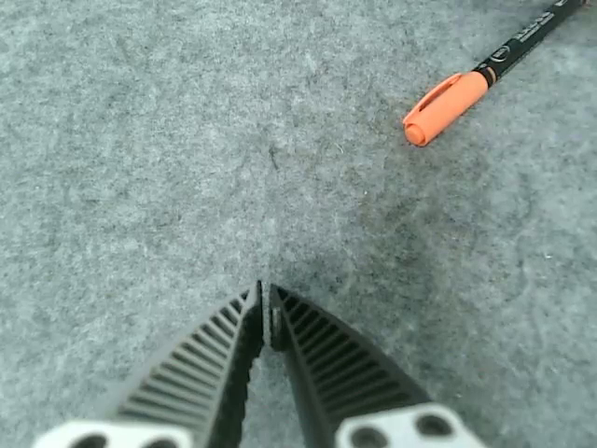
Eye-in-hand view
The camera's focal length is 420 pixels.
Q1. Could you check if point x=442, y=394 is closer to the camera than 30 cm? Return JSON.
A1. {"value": true}

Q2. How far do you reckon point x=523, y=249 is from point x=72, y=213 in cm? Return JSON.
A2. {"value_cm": 18.0}

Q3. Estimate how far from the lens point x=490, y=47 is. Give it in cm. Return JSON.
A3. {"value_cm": 19.7}

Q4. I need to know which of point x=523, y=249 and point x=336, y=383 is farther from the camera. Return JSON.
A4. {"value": "point x=523, y=249"}

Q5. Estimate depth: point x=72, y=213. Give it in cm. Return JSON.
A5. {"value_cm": 16.9}

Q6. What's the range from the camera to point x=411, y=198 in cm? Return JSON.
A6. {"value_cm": 17.3}

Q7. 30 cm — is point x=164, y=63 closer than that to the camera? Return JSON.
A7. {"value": true}

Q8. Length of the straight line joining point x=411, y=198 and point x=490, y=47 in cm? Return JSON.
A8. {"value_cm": 8.7}

